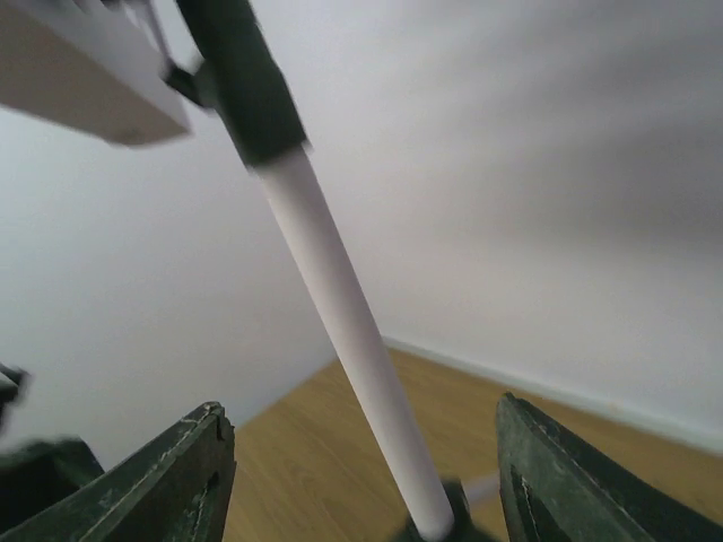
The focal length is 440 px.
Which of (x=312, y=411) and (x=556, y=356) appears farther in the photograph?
(x=312, y=411)

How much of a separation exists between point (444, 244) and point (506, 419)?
0.578 meters

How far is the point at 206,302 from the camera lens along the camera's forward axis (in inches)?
32.22

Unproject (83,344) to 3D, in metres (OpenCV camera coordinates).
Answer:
(-0.455, 0.117, 0.710)

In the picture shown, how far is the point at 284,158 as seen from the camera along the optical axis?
147mm

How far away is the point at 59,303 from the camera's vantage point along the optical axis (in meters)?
0.689

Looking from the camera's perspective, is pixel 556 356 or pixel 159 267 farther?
pixel 159 267

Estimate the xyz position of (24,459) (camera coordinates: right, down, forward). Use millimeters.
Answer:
(-213, 117, 274)

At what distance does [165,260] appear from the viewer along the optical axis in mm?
775

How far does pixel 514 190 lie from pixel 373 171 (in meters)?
0.255

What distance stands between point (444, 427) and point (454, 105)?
0.423 metres

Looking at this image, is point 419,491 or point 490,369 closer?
point 419,491

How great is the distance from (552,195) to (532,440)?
45.5 cm

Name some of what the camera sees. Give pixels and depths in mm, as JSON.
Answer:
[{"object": "pole", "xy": [339, 339], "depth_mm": 171}]

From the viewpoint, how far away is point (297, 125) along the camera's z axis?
0.148 meters

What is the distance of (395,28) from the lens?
0.531m

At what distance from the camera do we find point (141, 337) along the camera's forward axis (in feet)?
2.492

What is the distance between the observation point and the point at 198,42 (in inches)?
5.48
